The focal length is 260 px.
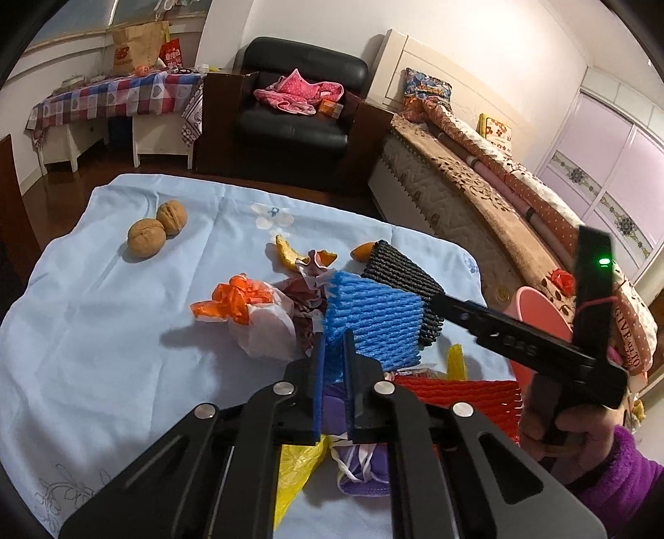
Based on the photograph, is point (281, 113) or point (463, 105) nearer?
point (281, 113)

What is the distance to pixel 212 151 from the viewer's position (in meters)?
1.042

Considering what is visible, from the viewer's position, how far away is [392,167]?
1.116m

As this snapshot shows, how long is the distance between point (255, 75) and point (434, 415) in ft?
5.017

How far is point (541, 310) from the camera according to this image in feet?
1.096

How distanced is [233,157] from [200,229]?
106.0 centimetres

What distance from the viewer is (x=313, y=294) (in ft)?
0.621

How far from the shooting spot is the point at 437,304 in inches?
6.78

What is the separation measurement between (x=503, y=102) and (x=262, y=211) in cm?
244.2

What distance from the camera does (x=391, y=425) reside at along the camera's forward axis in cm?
6.2

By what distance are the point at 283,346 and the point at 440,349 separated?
6.43 inches

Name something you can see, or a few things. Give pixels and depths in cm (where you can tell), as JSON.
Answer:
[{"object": "yellow bag", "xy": [297, 468], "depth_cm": 11.0}, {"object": "blue foam net", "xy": [373, 319]}, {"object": "purple wrapper", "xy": [365, 476], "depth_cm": 10.9}, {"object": "black armchair", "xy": [298, 103], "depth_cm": 110.1}, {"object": "red foam net", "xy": [456, 393]}, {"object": "light blue tablecloth", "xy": [103, 331]}]

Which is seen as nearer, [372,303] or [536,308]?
[372,303]

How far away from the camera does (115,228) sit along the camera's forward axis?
191 millimetres

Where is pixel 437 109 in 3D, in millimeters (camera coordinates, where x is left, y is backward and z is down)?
(-598, -1156, -941)

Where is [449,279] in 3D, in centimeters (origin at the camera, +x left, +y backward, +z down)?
(-15.4, -31.5, 0.8)

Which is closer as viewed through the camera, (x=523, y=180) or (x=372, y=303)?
(x=372, y=303)

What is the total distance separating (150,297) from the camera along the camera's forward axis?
0.169 metres
